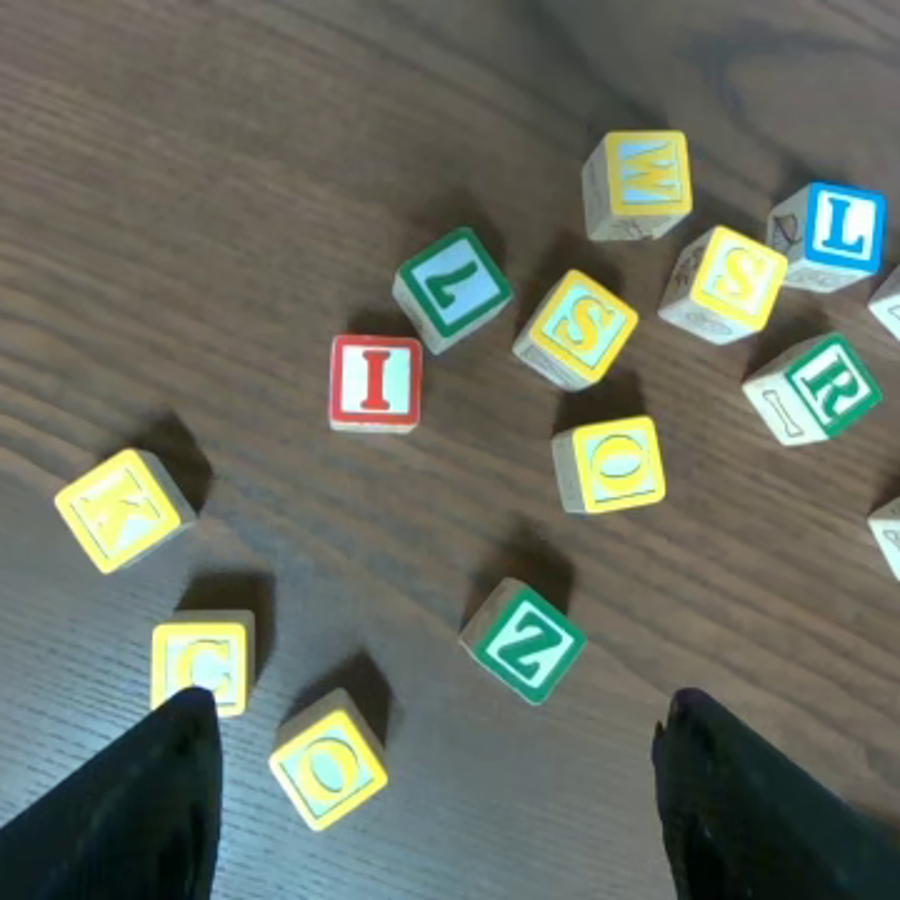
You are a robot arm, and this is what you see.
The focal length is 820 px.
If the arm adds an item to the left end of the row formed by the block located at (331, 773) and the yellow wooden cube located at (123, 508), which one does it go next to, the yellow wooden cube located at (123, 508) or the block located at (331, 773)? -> the yellow wooden cube
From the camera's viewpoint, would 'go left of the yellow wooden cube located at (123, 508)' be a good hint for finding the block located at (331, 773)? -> no
